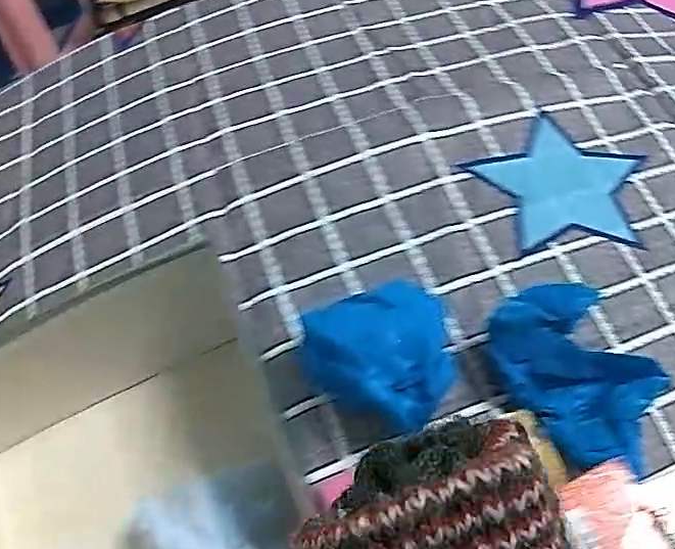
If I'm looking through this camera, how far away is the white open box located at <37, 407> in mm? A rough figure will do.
~335 mm
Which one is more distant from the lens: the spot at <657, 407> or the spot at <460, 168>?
the spot at <460, 168>
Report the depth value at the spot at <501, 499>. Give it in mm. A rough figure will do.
~75 mm
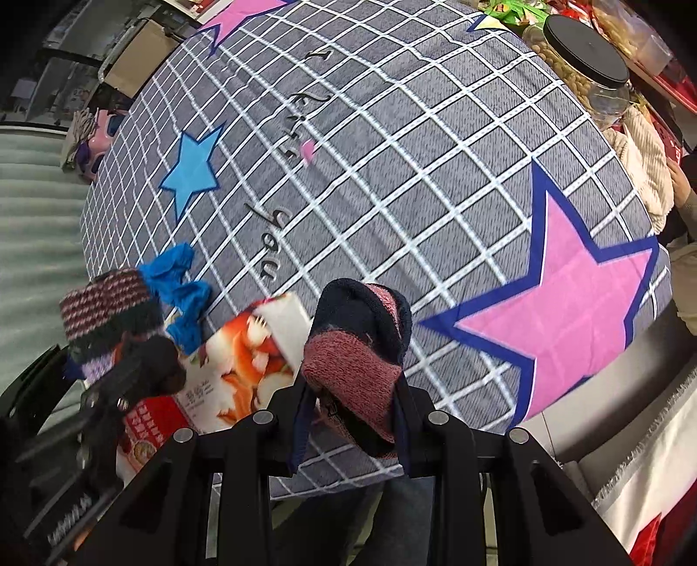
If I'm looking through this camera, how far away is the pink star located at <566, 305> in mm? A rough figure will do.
~155 mm
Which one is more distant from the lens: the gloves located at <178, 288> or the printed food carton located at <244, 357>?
the gloves
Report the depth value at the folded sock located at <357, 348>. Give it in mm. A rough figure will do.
~96 mm
